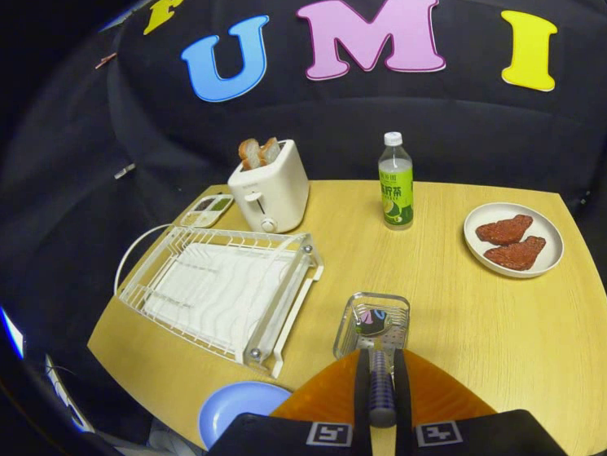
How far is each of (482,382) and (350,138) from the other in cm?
66.4

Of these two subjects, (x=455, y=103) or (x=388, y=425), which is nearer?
(x=388, y=425)

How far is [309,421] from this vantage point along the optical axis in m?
0.064

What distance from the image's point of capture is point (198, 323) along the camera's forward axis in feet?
1.405

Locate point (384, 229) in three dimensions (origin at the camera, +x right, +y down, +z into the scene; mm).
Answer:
(153, 3, 490)

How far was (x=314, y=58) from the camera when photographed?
0.533 meters

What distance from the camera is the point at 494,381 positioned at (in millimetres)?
204

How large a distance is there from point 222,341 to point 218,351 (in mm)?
25

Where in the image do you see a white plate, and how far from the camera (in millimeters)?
[550, 258], 293 millimeters

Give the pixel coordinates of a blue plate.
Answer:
(234, 410)

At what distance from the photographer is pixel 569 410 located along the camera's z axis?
0.114 meters

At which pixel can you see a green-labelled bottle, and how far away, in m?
(395,188), 0.421 m

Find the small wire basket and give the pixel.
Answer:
(378, 298)

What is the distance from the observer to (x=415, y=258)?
1.347ft

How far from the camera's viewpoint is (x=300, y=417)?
0.072m

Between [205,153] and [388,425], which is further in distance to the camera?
[205,153]

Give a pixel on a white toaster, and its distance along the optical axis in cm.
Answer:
(272, 188), 49.8 cm

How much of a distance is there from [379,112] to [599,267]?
88.8 cm

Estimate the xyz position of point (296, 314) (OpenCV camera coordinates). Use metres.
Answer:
(-0.017, 0.145, 0.381)

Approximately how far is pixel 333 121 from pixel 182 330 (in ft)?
2.093

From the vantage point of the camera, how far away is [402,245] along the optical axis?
0.443 metres

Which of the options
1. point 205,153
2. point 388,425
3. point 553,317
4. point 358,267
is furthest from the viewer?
point 205,153

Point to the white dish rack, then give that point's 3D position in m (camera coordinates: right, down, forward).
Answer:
(215, 294), at (-0.172, 0.135, 0.470)
